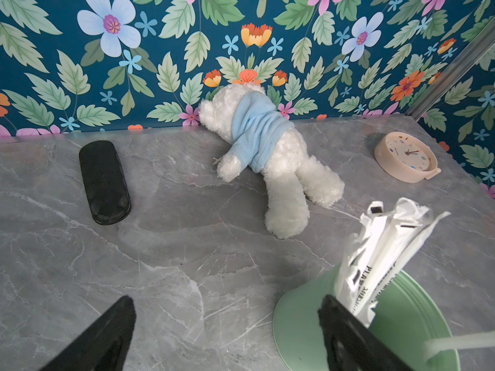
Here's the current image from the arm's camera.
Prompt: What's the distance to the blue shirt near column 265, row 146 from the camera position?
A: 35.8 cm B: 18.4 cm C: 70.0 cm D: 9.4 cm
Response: A

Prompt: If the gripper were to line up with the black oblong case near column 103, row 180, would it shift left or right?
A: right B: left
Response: B

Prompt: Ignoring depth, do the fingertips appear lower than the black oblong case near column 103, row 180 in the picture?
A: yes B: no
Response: A

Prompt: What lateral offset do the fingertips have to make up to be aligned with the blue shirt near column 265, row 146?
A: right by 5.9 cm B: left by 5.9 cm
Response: A

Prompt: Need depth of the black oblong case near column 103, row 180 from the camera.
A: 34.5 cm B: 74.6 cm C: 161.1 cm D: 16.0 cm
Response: A

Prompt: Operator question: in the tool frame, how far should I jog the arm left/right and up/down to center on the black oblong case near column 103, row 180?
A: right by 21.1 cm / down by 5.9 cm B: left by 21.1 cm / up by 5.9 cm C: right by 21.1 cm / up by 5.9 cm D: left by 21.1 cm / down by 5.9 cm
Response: D

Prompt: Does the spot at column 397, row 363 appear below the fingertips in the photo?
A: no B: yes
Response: B

